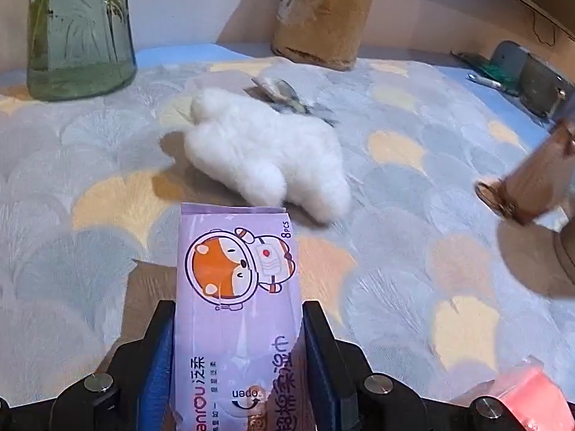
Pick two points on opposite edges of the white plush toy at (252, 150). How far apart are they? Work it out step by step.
Real span ≈ 8.8 cm
Edges: (183, 131), (347, 178)
Apparent span = √((347 − 183)² + (178 − 131)²) = 171 px
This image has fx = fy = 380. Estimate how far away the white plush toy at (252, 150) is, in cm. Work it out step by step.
Distance = focal length × real span ÷ apparent span = 380 × 8.8 ÷ 171 = 19.6 cm
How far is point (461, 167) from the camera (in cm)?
26.0
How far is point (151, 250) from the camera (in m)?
0.168
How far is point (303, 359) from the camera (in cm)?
10.0
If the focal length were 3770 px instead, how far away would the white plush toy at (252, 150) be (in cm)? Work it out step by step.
Distance = focal length × real span ÷ apparent span = 3770 × 8.8 ÷ 171 = 194.0 cm
